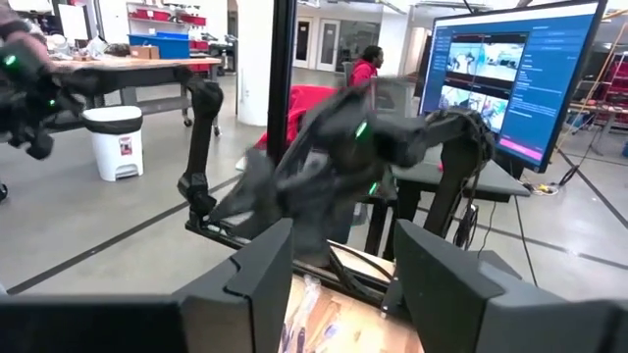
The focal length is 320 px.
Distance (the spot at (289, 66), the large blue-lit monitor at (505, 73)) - 0.72 m.
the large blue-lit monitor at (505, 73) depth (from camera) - 0.96 m.
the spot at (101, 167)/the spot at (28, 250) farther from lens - The spot at (101, 167).
